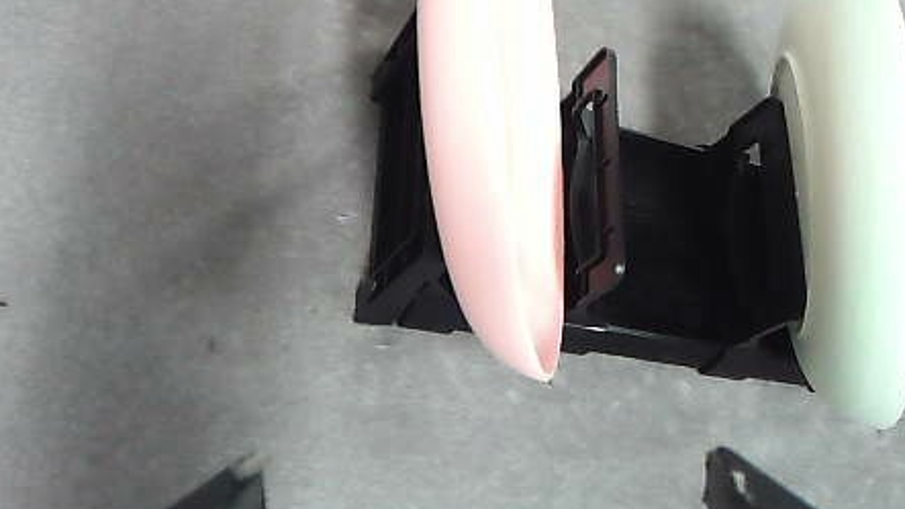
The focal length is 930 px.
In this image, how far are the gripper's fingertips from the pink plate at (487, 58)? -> 15.7 cm
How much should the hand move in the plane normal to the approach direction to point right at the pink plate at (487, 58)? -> left: 0.1 cm, then up: 3.3 cm
